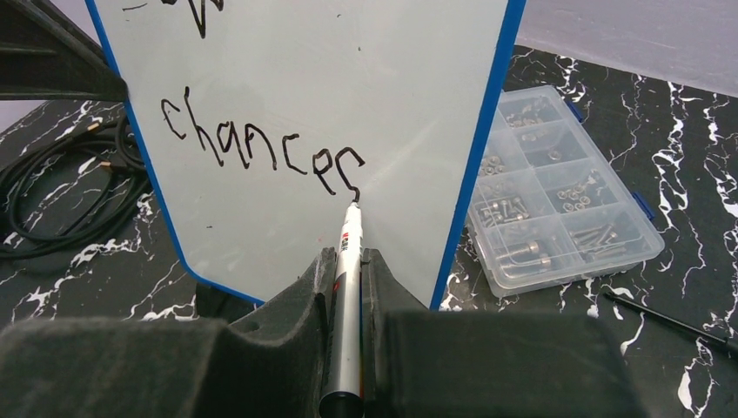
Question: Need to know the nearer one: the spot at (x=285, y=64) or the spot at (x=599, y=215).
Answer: The spot at (x=285, y=64).

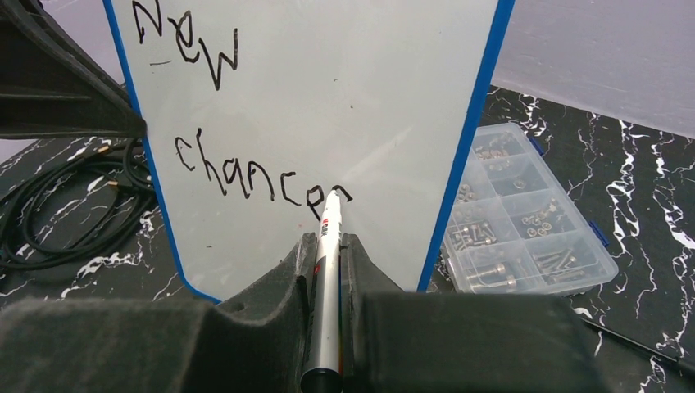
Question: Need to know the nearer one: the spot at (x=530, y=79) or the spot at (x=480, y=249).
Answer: The spot at (x=480, y=249).

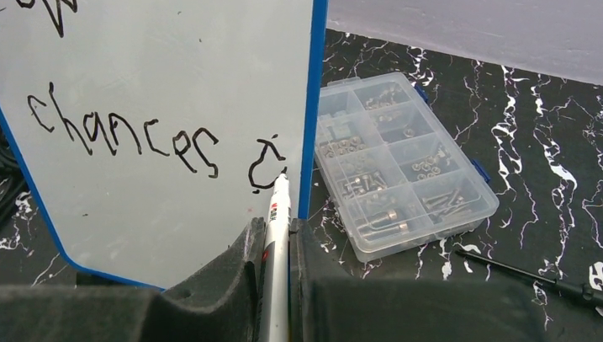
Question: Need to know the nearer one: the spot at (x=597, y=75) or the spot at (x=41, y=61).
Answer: The spot at (x=41, y=61).

